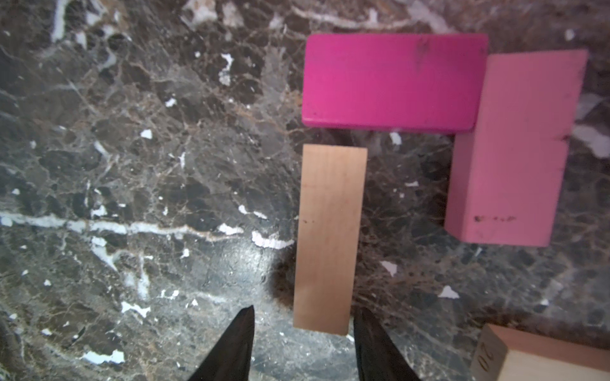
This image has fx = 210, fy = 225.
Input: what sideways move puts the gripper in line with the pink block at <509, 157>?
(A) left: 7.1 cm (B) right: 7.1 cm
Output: (B)
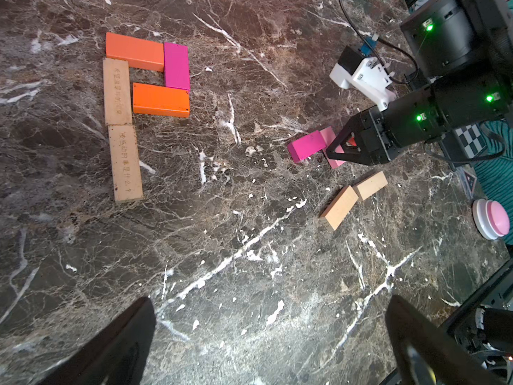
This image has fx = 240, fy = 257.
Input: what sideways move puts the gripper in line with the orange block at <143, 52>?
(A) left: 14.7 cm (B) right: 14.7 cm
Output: (A)
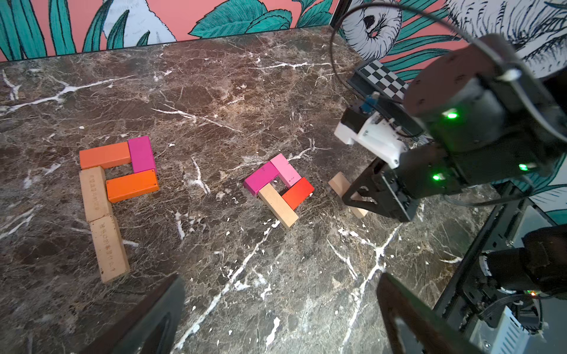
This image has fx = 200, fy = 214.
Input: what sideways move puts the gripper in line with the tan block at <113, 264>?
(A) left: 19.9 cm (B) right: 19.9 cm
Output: (A)
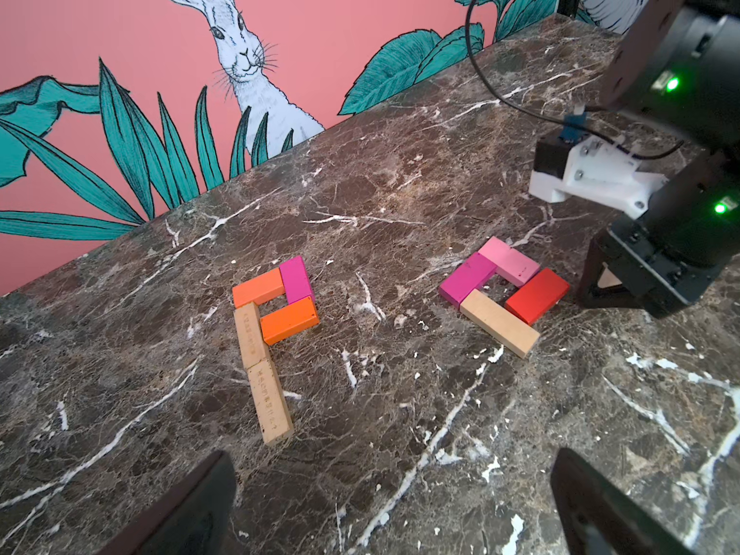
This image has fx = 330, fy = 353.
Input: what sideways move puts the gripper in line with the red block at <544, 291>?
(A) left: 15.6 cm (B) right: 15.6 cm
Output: (B)
